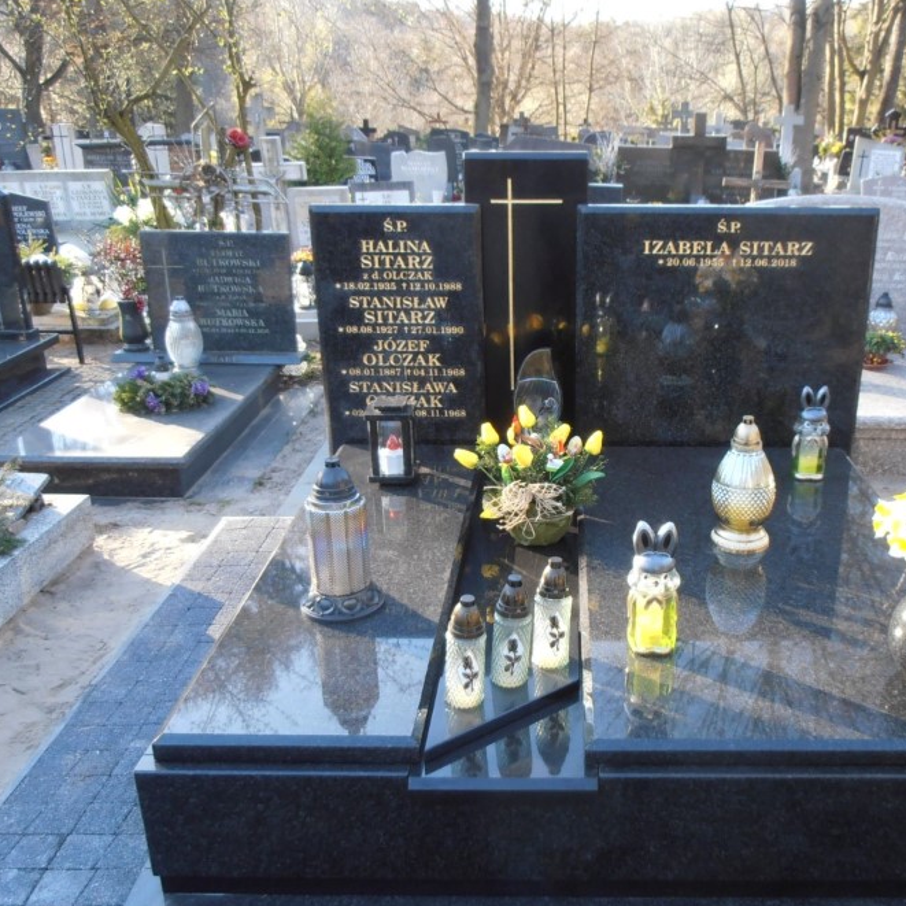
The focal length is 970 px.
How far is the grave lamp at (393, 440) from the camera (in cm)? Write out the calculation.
Opposite edges: (390, 395), (394, 485)
Real size ~ 28.6 cm
Apparent size = sqrt((394 - 390)**2 + (485 - 395)**2) = 90 px
Depth = focal length * real size / apparent size = 970 * 28.6 / 90 = 308.2 cm
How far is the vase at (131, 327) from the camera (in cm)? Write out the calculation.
Opposite edges: (131, 297), (136, 351)
Real size ~ 29.5 cm
Apparent size = sqrt((136 - 131)**2 + (351 - 297)**2) = 54 px
Depth = focal length * real size / apparent size = 970 * 29.5 / 54 = 529.9 cm
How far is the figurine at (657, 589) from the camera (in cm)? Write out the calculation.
Opposite edges: (646, 521), (646, 656)
Real size ~ 29.7 cm
Apparent size = 656 - 521 = 135 px
Depth = focal length * real size / apparent size = 970 * 29.7 / 135 = 213.4 cm
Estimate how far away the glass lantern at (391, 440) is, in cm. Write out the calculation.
Opposite edges: (389, 395), (393, 485)
Real size ~ 28.4 cm
Apparent size = sqrt((393 - 389)**2 + (485 - 395)**2) = 90 px
Depth = focal length * real size / apparent size = 970 * 28.4 / 90 = 306.1 cm
